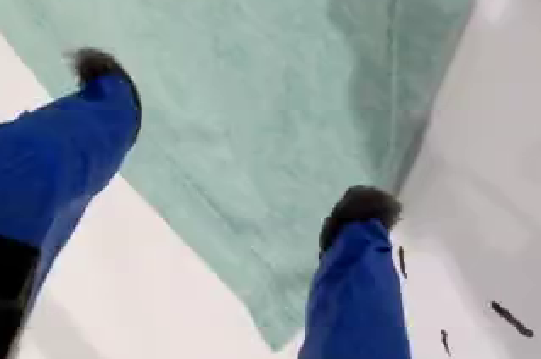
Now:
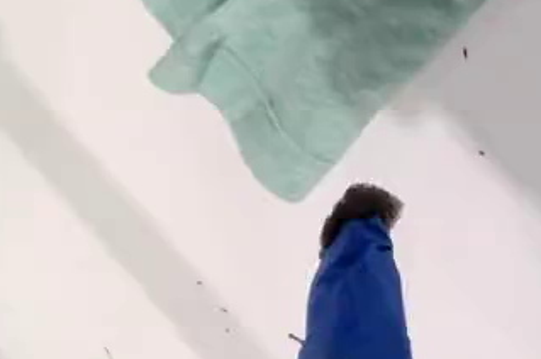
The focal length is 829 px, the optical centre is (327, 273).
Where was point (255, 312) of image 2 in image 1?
out of view
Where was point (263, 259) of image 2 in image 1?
[145, 333]
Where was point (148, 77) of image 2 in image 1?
hidden
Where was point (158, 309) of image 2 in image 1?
out of view
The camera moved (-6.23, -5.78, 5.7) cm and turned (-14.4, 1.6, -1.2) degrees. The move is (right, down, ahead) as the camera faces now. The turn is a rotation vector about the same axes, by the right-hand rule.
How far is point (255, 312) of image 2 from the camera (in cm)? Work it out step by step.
Same point in image 1: out of view, so can't triangulate
Estimated depth: about 29.2 cm
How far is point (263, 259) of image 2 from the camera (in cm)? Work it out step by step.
Same point in image 1: (145, 333)
Lens distortion: small
Without the rotation = (145, 333) rotated by (14.4, -1.6, 1.2) degrees = (119, 118)
Disparity in x = 119 - 263 = -144 px
Pixels from centre = 119 - 327 = -208 px
Depth = (focal length * move right - pixels from centre * move ahead) / disparity = (829 * (-6.23) - (-208) * 5.7) / (-144) = (-5164.67 - (-1185.6)) / (-144) = -3979.07 / (-144) = 27.6 cm
